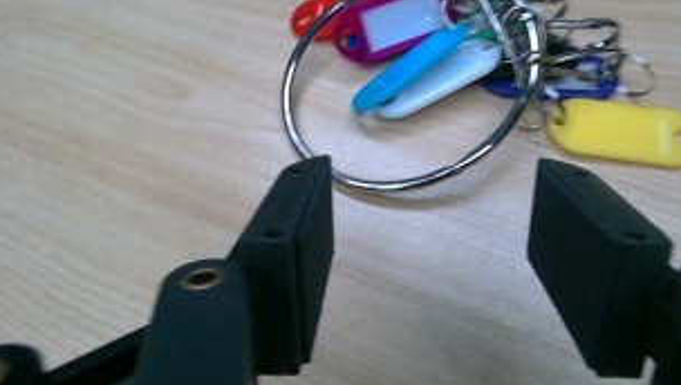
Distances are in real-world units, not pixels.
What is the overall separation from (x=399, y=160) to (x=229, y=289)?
0.328 feet

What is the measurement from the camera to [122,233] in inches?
6.46

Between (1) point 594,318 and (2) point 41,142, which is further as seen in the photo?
(2) point 41,142

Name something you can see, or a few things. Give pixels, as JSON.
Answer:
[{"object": "large metal key ring", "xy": [417, 182]}]

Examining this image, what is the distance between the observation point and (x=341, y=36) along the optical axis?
0.173 meters

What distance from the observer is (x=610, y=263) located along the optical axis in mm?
68

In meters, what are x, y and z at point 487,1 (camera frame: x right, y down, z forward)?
(0.049, -0.064, 0.157)

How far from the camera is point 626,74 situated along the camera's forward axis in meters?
0.160

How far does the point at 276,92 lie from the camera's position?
0.184 m

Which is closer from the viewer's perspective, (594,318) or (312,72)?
(594,318)

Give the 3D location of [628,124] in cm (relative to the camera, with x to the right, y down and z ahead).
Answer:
(9.2, -2.2, 14.5)

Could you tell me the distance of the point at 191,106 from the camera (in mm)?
187

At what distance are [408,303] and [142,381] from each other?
0.091 metres

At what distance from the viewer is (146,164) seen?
0.177 m

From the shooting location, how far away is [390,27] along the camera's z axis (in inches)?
6.70

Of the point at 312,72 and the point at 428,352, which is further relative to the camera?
the point at 312,72

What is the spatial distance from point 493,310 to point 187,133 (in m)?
0.121
